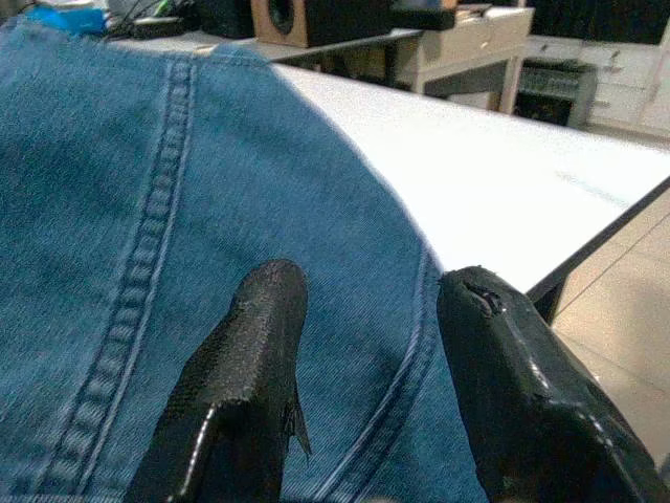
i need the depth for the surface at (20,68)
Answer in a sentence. Seen from the camera, the surface at (20,68) lies at a depth of 0.132m.
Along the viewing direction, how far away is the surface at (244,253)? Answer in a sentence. The camera sees the surface at (244,253) at a depth of 0.132m.
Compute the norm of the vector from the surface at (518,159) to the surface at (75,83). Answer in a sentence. The surface at (518,159) and the surface at (75,83) are 0.373m apart.
